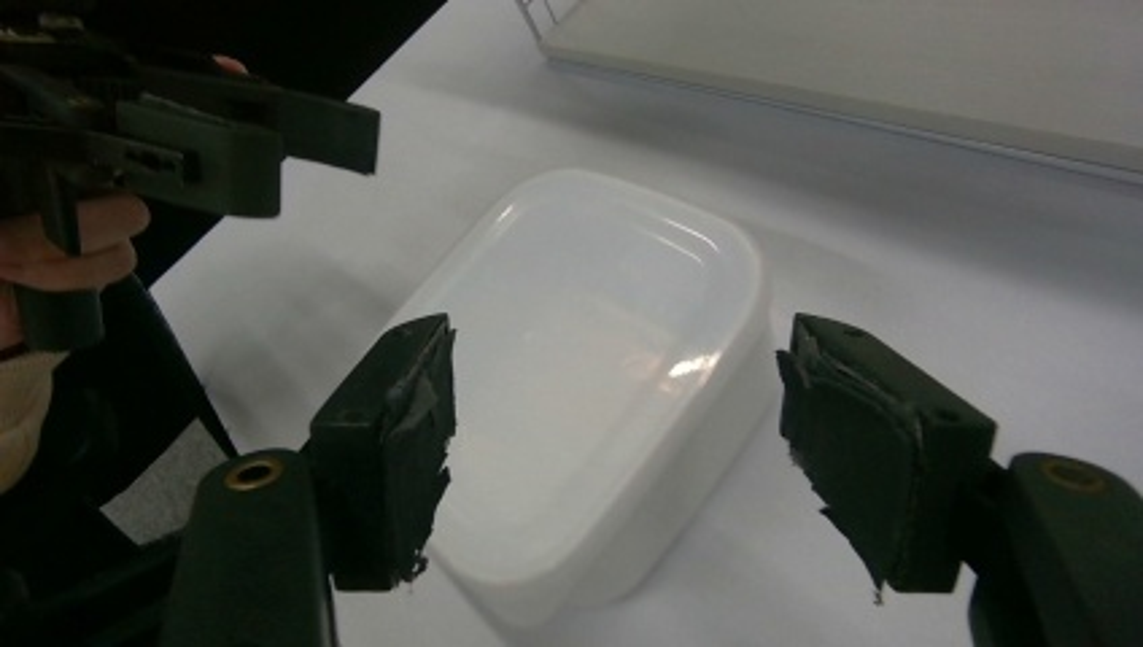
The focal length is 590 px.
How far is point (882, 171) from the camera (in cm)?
23.2
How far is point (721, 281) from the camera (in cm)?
16.1
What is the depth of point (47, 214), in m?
0.169
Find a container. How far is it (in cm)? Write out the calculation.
Position in the image: (594, 335)
Opposite edges: (430, 544), (724, 221)
Apparent size = sqrt((724 - 430)^2 + (544 - 221)^2) = 437 px
Physical size: about 12.2 cm
Depth = focal length * physical size / apparent size = 590 * 12.2 / 437 = 16.5 cm
